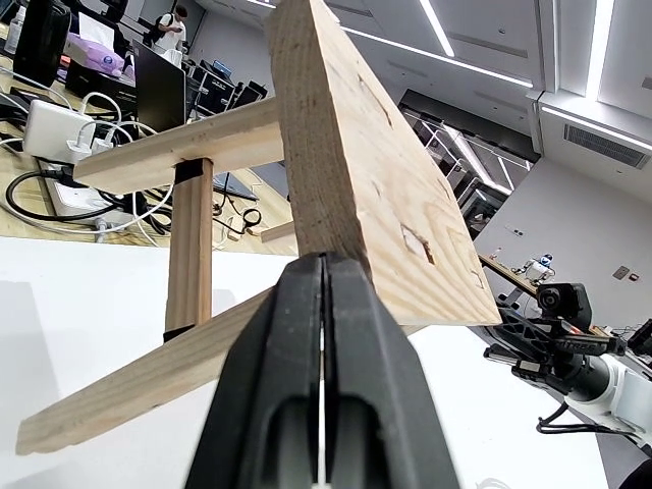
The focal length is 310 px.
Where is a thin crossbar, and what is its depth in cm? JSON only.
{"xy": [191, 246], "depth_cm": 19.3}
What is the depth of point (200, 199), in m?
0.201
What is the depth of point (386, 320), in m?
0.066
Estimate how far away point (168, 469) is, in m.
0.227
